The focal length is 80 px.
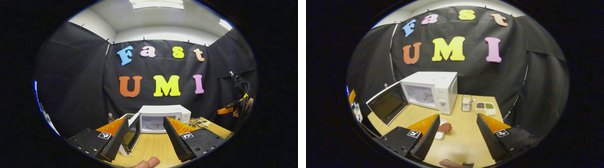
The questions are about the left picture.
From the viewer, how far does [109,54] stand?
90.8 cm

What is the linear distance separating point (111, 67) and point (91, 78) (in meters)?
0.32

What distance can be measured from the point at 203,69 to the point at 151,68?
0.74m

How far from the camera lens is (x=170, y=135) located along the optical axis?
89mm

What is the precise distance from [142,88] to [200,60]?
94.5 centimetres

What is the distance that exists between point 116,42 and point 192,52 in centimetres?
128.7

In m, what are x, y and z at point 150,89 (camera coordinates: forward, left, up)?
(0.859, -0.032, -0.049)

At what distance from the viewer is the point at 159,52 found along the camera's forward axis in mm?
928

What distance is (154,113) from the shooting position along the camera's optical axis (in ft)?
1.53

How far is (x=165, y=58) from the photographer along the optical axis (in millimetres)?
917

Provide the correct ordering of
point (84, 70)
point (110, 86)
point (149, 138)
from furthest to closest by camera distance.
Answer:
point (110, 86) > point (84, 70) > point (149, 138)

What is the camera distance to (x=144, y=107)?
650 mm

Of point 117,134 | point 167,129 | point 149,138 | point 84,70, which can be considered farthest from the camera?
point 84,70

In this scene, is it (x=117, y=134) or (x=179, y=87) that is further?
(x=179, y=87)

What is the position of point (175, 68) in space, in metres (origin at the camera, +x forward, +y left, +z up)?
(0.884, -0.350, 0.243)

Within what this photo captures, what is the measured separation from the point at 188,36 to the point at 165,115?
1485 mm

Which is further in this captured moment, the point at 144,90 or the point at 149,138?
the point at 144,90

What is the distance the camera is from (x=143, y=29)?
1202 millimetres

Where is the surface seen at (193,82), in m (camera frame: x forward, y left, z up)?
(0.798, -0.578, 0.042)

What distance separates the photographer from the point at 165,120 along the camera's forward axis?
0.13m

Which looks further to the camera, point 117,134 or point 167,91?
point 167,91

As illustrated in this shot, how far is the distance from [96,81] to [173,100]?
0.97 m

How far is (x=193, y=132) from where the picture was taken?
63 millimetres
